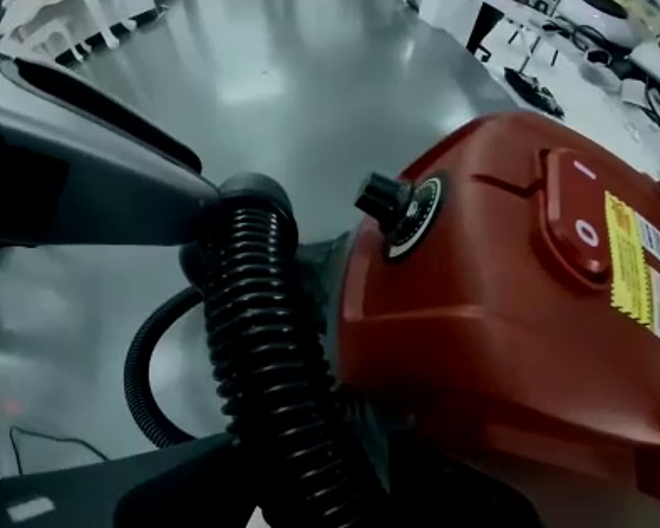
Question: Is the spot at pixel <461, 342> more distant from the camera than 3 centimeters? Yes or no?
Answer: Yes

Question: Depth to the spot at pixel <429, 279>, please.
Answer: About 10.0 centimeters.

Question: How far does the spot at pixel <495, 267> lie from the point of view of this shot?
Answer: The depth is 7.2 centimeters.

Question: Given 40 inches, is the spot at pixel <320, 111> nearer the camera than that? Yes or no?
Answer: Yes

